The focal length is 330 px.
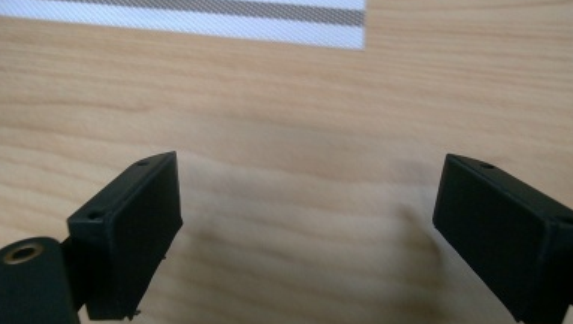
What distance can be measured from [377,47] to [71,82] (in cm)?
13.7

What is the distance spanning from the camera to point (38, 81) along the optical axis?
0.14 metres

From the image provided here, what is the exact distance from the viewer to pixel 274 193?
11.5 cm

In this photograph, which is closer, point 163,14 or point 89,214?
point 89,214

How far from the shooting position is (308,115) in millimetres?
129

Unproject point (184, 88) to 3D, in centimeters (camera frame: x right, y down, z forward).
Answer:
(-4.3, -3.1, 13.6)

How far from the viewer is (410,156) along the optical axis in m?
0.12

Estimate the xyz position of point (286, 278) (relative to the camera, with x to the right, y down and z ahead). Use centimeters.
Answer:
(0.0, 3.7, 10.3)

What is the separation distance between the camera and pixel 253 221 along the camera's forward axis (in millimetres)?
111

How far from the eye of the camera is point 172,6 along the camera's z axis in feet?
0.52

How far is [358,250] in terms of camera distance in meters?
0.11

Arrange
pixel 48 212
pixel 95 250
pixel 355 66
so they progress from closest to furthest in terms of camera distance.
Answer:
pixel 95 250, pixel 48 212, pixel 355 66

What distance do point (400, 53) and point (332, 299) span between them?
106 mm

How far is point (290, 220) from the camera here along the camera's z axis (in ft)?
0.36

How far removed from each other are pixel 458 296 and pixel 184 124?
0.11 meters

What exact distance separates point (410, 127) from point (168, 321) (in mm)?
108

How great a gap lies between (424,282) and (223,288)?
62 millimetres

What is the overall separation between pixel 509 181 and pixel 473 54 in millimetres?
89

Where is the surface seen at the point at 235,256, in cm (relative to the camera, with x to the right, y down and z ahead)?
(-1.7, 3.1, 10.6)

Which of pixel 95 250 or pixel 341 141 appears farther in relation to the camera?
pixel 341 141

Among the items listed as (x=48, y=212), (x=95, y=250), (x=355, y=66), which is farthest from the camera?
(x=355, y=66)

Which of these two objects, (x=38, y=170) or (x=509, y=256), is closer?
(x=509, y=256)

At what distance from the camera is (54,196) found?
115 mm
